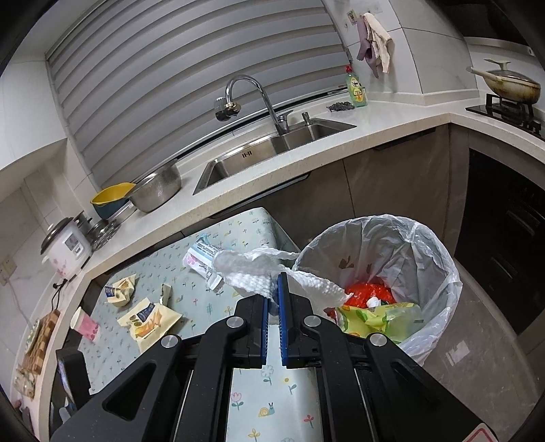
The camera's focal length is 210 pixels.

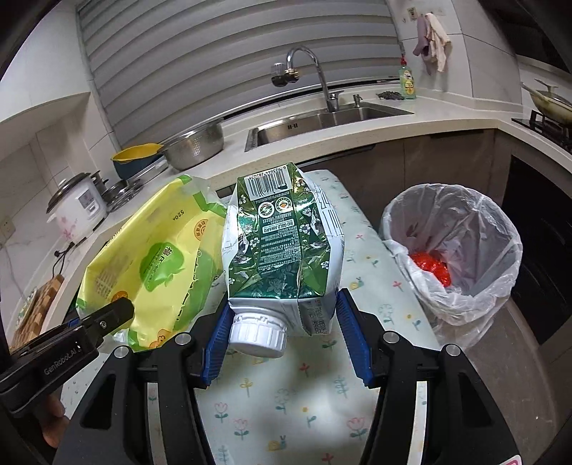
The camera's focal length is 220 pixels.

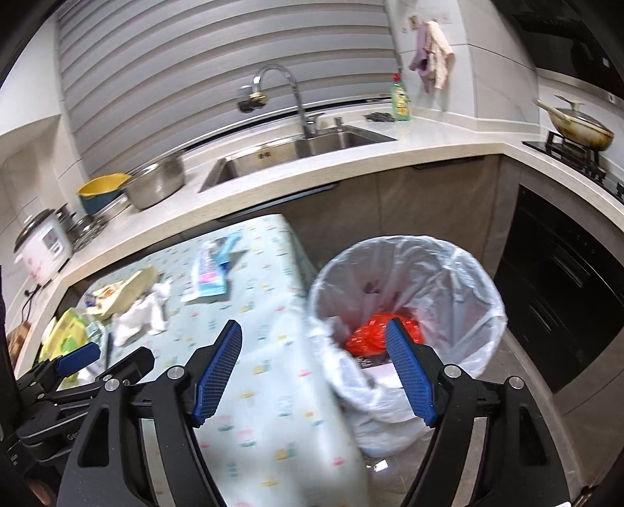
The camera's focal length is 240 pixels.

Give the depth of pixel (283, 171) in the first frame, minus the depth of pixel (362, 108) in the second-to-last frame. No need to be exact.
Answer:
-12 inches.
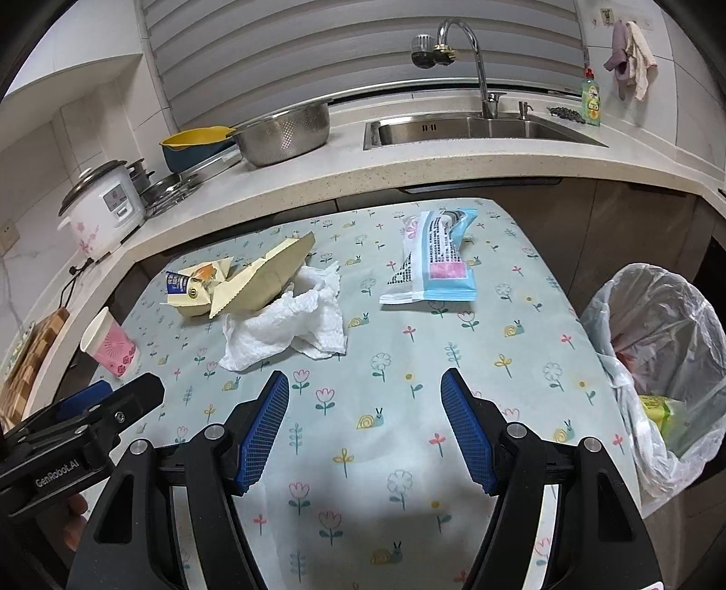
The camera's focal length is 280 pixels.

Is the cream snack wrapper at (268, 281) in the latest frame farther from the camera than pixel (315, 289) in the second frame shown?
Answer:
Yes.
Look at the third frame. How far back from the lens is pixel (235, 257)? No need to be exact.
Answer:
16 inches.
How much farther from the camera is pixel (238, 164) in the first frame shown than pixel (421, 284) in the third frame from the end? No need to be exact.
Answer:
29 inches.
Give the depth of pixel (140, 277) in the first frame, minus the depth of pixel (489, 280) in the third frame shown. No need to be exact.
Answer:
10 inches.
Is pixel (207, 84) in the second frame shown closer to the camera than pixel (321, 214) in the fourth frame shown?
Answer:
No.
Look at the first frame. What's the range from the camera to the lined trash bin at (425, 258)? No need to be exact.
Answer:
11 inches.
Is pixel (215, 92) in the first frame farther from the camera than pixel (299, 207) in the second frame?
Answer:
Yes.
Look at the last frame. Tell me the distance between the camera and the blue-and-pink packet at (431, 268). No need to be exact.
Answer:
9 inches.
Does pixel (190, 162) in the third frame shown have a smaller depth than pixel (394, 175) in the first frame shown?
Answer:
No.
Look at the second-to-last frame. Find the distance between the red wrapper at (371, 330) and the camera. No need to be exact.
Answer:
17 inches.
